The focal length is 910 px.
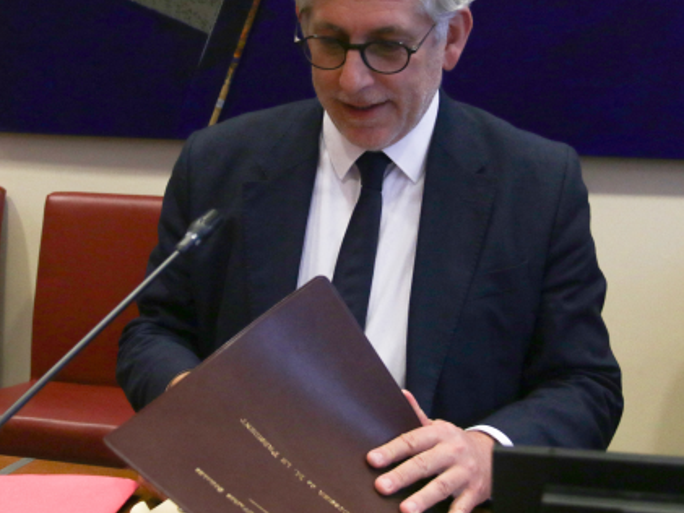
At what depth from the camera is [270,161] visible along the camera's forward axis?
1.49m

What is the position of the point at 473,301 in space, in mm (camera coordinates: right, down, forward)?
(201, 68, 1395)

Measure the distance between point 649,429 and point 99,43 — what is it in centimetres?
190

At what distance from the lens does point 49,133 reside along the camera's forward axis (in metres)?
2.77

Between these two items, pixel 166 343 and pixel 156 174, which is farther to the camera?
pixel 156 174

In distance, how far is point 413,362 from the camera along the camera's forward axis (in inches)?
53.7

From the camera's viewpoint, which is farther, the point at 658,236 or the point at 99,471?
the point at 658,236

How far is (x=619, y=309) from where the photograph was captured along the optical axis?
2.46 metres

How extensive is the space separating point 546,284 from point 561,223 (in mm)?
101

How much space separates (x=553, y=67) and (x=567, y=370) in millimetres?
1178

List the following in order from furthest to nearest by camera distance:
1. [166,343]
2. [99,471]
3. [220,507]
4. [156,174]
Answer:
[156,174], [166,343], [99,471], [220,507]

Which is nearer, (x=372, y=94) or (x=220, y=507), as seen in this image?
(x=220, y=507)

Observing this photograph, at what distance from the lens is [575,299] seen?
143cm

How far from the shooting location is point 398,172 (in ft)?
4.76

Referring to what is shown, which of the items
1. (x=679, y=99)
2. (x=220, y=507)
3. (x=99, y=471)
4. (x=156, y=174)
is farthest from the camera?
(x=156, y=174)

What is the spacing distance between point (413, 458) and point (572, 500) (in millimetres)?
359

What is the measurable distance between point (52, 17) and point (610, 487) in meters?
2.48

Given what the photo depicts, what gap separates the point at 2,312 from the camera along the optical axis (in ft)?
9.48

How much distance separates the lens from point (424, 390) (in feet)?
4.46

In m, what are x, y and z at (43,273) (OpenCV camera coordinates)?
(-0.85, 0.05, 2.58)

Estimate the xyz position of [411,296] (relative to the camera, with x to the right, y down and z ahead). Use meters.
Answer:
(0.11, 0.06, 1.38)

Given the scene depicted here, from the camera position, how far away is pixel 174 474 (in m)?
0.76

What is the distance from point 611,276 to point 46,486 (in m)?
1.76
